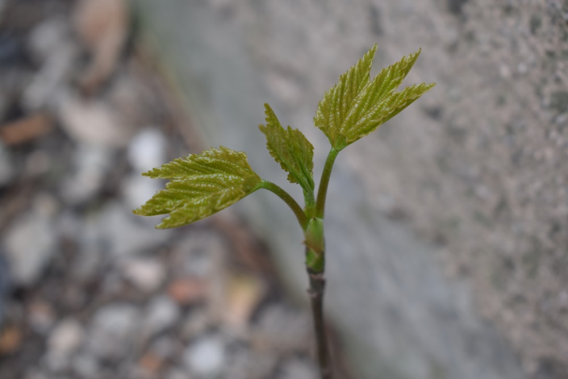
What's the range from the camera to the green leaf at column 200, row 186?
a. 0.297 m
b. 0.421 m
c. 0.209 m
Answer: c.
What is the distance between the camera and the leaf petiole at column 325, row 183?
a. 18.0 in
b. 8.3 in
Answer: b.
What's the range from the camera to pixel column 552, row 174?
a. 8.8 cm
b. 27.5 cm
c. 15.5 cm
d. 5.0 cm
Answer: b.
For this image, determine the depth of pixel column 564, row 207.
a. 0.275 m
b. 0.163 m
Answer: a.
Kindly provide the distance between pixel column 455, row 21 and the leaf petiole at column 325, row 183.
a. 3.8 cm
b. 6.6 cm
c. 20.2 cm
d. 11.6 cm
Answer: d.
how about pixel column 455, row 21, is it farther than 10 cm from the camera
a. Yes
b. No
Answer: a.
